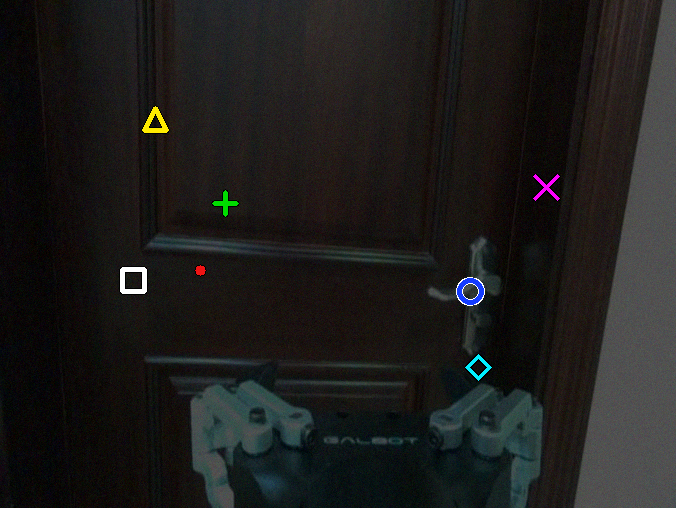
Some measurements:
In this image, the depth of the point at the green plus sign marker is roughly 48.4 centimeters.
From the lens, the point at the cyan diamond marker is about 55.8 centimeters away.
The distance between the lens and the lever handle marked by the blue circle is 49.6 centimeters.
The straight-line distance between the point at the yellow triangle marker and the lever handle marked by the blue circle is 47.3 centimeters.
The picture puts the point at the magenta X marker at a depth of 46.2 centimeters.
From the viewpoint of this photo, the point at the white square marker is 48.3 centimeters away.
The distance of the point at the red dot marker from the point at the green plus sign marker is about 8.0 centimeters.
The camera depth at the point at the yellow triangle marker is 45.9 centimeters.
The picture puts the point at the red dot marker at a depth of 49.1 centimeters.
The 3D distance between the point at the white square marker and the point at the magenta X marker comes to 58.1 centimeters.
